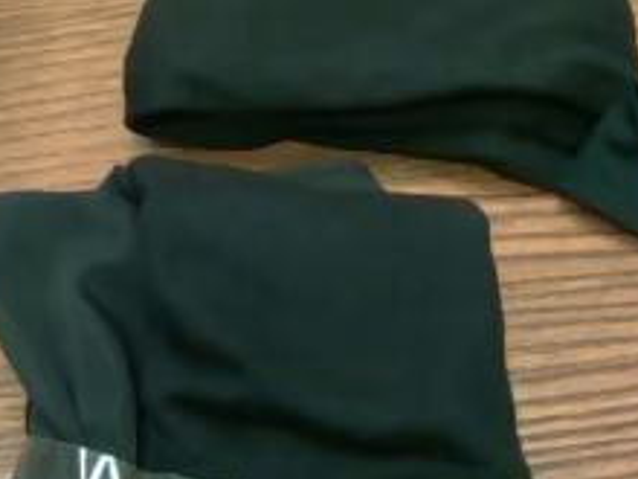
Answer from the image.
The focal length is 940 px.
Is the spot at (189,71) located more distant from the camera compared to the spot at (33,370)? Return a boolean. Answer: true
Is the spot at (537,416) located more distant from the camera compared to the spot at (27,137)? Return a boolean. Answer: false
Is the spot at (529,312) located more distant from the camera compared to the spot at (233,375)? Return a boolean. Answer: true
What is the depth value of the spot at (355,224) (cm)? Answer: 24.7
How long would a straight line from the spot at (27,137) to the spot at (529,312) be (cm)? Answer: 17.7
